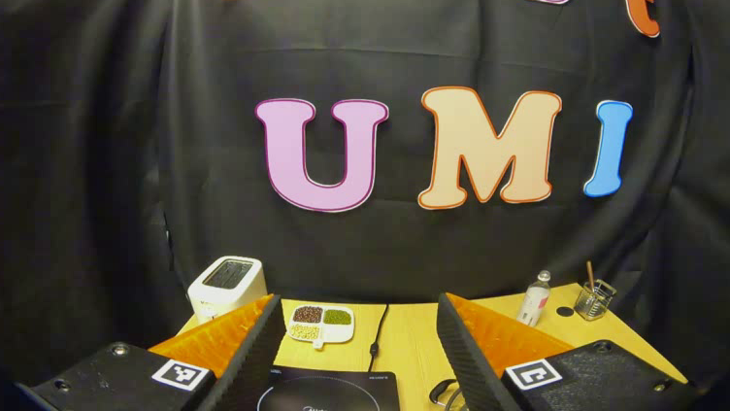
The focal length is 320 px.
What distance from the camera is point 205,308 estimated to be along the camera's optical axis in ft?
1.677

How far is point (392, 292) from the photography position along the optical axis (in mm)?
796

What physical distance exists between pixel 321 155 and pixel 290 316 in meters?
0.451

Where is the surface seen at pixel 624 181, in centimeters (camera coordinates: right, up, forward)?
(87.0, 4.6, 77.1)

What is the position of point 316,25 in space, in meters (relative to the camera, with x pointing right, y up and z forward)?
(-0.114, 0.477, 0.611)

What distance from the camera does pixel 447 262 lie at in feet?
2.554

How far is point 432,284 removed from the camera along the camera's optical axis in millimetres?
795

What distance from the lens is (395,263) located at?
0.771 m

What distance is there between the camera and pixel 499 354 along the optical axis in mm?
96

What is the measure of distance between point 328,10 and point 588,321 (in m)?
1.180

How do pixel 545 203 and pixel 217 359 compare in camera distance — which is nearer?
pixel 217 359

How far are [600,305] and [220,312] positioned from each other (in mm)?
937

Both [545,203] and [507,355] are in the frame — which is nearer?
[507,355]

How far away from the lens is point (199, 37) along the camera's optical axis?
61.0cm

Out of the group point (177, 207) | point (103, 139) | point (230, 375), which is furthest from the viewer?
point (177, 207)

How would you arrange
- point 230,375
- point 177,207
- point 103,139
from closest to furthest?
1. point 230,375
2. point 103,139
3. point 177,207

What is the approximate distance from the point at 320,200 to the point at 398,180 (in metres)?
0.187

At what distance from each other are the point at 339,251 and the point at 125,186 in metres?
0.570

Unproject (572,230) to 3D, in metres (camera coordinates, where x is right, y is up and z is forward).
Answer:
(0.624, -0.113, 0.791)

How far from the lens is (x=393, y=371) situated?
21.93 inches

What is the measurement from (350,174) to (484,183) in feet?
1.058

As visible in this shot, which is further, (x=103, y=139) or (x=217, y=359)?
(x=103, y=139)

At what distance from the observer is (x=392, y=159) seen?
69.7cm
